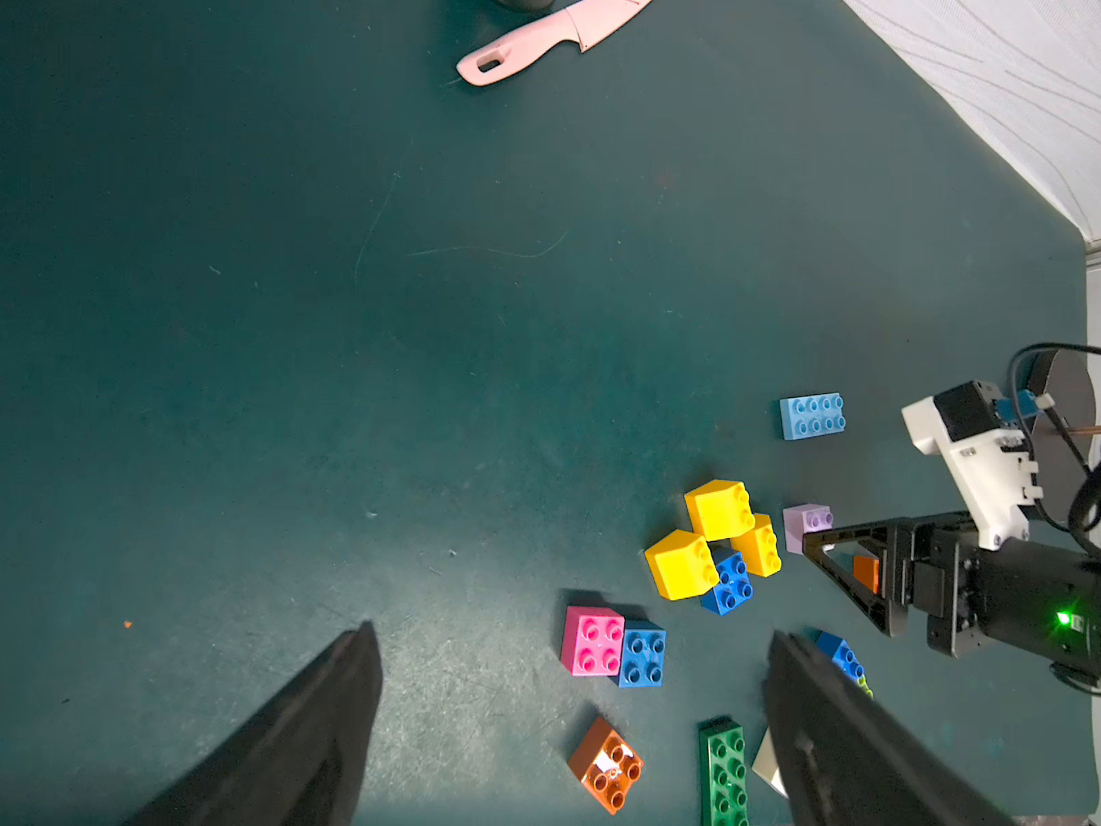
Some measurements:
In the real world, how wide is the orange brick @ x=606, y=764? 0.039 m
Which one's nearer, the light blue longer brick @ x=813, y=414 or the pink knife? the pink knife
Tell me how far into the scene the orange brick @ x=606, y=764 sits, measured from the camera. 0.272 m
